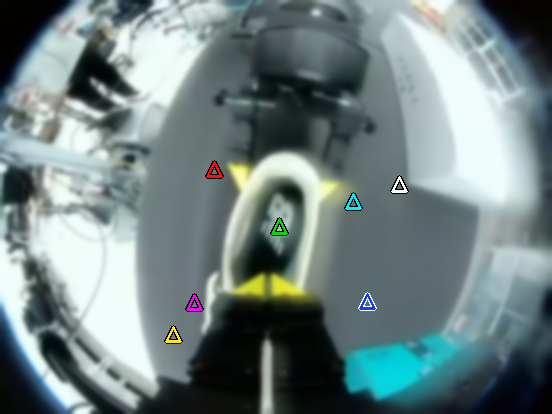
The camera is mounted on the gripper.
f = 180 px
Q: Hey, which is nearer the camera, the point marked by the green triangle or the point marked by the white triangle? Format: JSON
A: {"result": "point marked by the green triangle"}
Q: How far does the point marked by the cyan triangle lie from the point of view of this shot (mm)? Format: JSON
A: {"result_mm": 227}
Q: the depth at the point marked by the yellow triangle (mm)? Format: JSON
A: {"result_mm": 241}
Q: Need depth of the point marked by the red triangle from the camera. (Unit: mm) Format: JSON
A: {"result_mm": 235}
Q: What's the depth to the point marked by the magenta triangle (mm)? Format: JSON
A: {"result_mm": 238}
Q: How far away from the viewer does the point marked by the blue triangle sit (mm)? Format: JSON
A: {"result_mm": 226}
